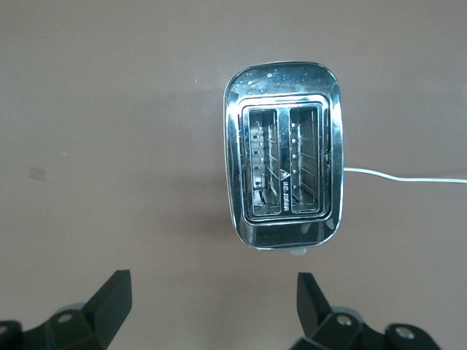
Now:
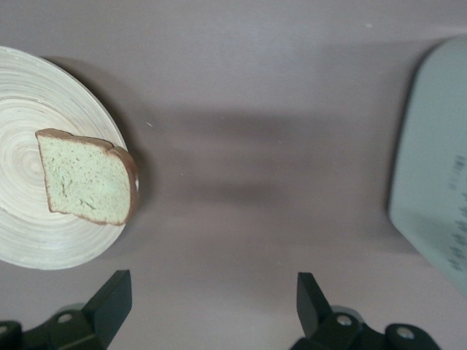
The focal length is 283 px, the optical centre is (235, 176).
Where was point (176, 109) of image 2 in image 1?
[82, 142]
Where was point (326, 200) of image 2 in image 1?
[193, 197]
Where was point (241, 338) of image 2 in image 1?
[150, 319]
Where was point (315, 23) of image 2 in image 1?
[163, 83]
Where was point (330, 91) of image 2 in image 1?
[181, 123]
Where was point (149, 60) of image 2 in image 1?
[63, 112]
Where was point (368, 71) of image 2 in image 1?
[201, 108]
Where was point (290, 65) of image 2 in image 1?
[152, 108]
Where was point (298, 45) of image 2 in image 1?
[155, 96]
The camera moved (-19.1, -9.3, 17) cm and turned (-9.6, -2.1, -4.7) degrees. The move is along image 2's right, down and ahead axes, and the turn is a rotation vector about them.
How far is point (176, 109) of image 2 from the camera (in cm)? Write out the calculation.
Match in image 1: (82, 142)
Lens distortion: small
With the camera's turn undone = (82, 142) rotated by (9.6, 2.1, 4.7) degrees = (95, 81)
Shift in x = 95 - 176 = -81 px
Pixels from centre = 95 - 235 = -140 px
Depth = (focal length * move right - pixels from centre * move ahead) / shift = (283 * (-19.1) - (-140) * 17) / (-81) = (-5405.3 - (-2380)) / (-81) = -3025.3 / (-81) = 37.3 cm
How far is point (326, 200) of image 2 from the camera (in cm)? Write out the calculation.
Match in image 1: (193, 197)
Lens distortion: small
With the camera's turn undone = (193, 197) rotated by (9.6, 2.1, 4.7) degrees = (204, 146)
Shift in x = 204 - 326 = -122 px
Pixels from centre = 204 - 235 = -31 px
Depth = (focal length * move right - pixels from centre * move ahead) / shift = (283 * (-19.1) - (-31) * 17) / (-122) = (-5405.3 - (-527)) / (-122) = -4878.3 / (-122) = 40.0 cm
